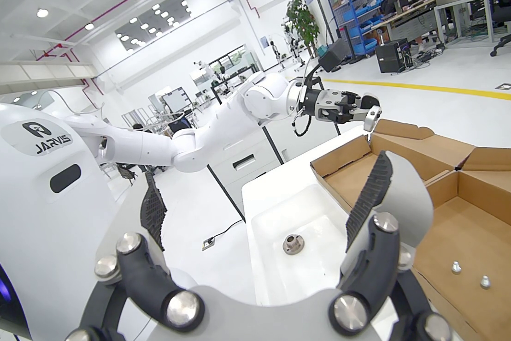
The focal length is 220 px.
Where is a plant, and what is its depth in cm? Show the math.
Position in the image: (302, 20)
Opposite edges: (289, 2), (315, 43)
Span in the image = sqrt((315 - 289)^2 + (43 - 2)^2) = 49 px
Physical span ≈ 104.0 cm
Distance = focal length * physical span / span in the image = 220 * 104.0 / 49 = 466.9 cm
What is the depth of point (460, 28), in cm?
336.6
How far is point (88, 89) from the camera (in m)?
6.06
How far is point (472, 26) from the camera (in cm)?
337.2
